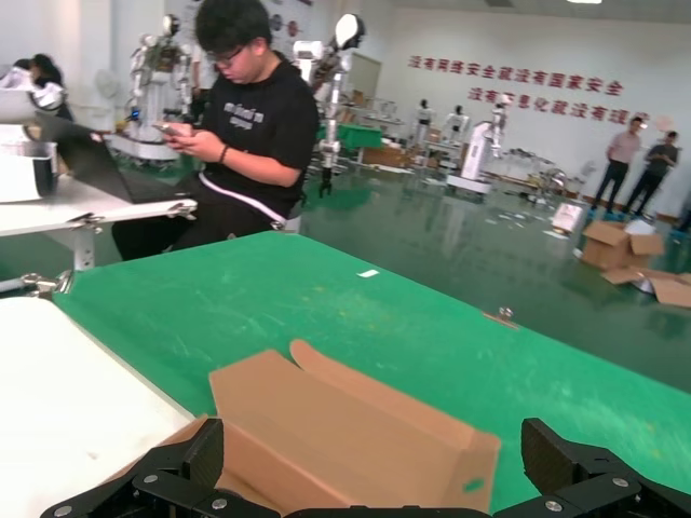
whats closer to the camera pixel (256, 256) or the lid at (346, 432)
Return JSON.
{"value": "lid at (346, 432)"}
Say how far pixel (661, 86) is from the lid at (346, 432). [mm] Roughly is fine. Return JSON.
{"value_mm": 7129}
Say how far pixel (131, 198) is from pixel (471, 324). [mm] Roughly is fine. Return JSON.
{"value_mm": 982}
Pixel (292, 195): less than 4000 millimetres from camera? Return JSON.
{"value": true}
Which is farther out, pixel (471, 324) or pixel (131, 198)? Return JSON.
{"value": "pixel (131, 198)"}
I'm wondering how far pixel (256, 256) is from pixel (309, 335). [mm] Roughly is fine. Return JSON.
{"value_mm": 325}
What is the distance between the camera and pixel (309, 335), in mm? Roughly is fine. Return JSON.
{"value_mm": 680}
